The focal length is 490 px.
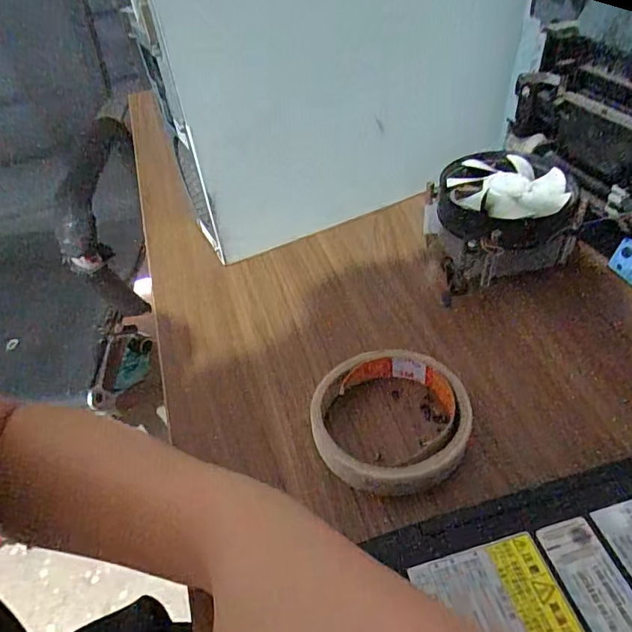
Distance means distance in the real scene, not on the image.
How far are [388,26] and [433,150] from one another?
0.198 metres

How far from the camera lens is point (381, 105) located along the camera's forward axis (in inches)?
15.28

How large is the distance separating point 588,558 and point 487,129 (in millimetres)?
379

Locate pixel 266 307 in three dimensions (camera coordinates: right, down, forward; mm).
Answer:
(-37, -7, 374)

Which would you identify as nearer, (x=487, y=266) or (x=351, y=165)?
(x=487, y=266)

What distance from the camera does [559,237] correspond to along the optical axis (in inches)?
13.58

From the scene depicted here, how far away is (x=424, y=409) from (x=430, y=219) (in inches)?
6.60

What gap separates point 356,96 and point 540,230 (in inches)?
6.47

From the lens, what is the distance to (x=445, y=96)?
1.329ft

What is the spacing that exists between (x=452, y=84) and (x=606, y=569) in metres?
0.349

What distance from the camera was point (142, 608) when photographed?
16.47 inches

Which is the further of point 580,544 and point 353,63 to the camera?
point 353,63

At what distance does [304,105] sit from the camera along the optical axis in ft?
1.159

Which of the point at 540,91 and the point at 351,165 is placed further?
the point at 351,165

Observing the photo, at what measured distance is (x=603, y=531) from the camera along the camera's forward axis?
207mm

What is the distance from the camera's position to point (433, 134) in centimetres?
44.8

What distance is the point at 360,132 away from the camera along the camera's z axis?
0.423m

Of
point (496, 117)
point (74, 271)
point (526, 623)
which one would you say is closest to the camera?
point (526, 623)

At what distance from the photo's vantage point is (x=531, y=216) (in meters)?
0.327

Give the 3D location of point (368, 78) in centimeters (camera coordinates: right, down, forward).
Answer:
(3.6, -16.6, 34.1)

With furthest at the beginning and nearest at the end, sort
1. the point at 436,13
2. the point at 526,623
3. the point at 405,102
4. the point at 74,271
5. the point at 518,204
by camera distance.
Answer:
1. the point at 74,271
2. the point at 405,102
3. the point at 518,204
4. the point at 436,13
5. the point at 526,623

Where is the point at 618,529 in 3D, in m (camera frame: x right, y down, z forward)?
(0.128, 0.090, 0.207)

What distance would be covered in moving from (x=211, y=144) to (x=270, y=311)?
0.162 m
